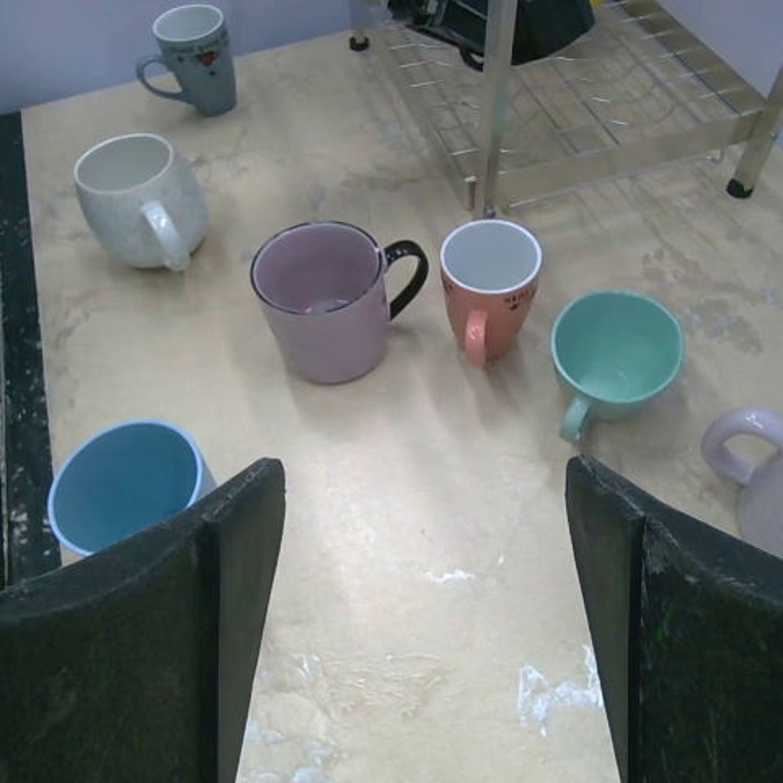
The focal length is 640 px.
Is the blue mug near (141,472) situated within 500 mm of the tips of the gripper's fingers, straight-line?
yep
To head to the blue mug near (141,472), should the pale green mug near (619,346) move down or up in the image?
down
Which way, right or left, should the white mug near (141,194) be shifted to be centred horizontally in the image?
right
